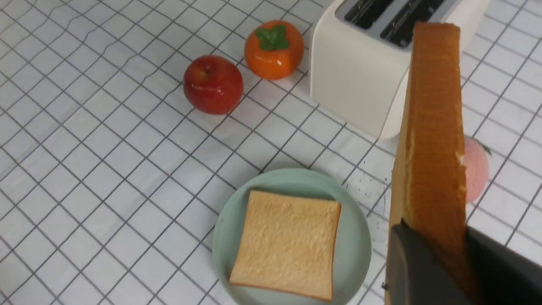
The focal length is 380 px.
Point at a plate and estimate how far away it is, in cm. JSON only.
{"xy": [294, 182], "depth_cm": 50.6}
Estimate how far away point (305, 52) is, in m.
0.598
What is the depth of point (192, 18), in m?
0.668
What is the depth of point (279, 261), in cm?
42.9
